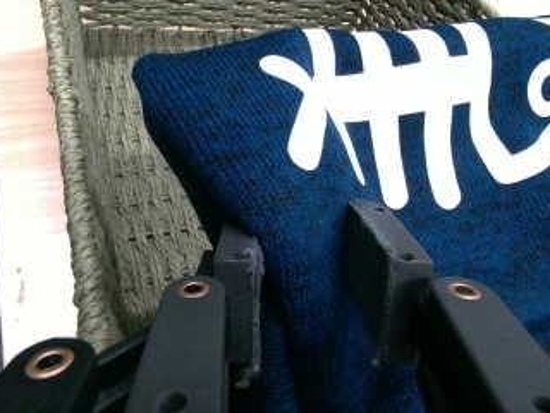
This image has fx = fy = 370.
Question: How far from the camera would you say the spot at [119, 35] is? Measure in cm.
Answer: Around 30.8cm.

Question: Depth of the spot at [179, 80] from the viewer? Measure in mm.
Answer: The camera is 102mm from the spot at [179, 80].

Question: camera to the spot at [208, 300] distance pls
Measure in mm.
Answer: It's roughly 66mm from the lens.

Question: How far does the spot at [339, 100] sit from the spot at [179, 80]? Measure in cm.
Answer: About 5.3cm, straight-line.

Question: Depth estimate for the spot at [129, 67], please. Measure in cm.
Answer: The depth is 29.3cm.

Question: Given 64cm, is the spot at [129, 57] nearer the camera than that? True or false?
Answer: True

